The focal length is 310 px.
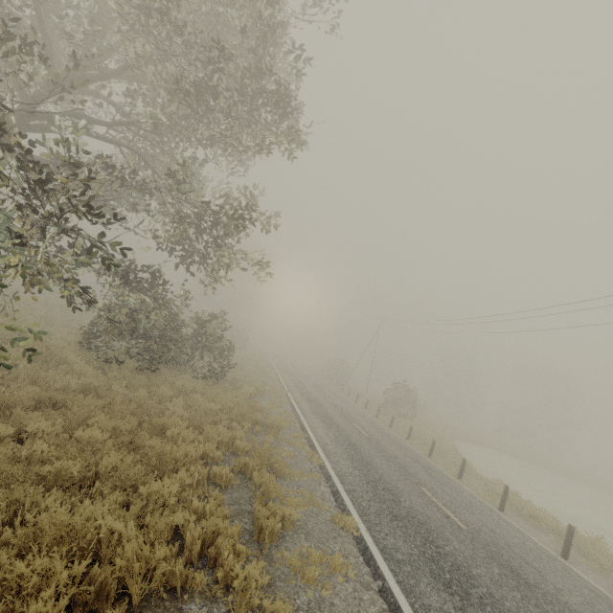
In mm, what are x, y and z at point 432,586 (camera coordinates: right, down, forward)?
(2287, 5088, 5566)

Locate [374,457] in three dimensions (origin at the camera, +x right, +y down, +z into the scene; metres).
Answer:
(2.78, 6.11, 12.42)

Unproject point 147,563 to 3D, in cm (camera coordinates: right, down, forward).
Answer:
(-214, 347, 414)

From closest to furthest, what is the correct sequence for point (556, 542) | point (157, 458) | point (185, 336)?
point (157, 458)
point (556, 542)
point (185, 336)

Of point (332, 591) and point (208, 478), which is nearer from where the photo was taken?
point (332, 591)

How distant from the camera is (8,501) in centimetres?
406

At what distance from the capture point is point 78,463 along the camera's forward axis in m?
5.12

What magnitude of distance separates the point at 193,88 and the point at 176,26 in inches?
50.4

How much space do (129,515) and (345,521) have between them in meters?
4.38

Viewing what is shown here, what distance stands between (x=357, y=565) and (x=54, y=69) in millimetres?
15509

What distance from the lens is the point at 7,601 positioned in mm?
3141

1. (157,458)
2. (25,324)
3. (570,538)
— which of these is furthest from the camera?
(25,324)

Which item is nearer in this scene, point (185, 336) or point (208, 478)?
point (208, 478)

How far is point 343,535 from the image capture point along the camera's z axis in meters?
6.48

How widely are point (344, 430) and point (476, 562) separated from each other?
8573mm

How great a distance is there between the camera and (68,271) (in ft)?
20.7

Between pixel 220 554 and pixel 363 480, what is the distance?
622 centimetres

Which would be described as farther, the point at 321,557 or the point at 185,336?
the point at 185,336

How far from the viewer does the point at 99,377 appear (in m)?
9.41

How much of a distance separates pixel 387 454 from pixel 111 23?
19293 millimetres

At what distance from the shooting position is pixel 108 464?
559 cm

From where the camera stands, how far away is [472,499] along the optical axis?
38.8 ft

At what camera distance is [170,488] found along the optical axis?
5.31 meters
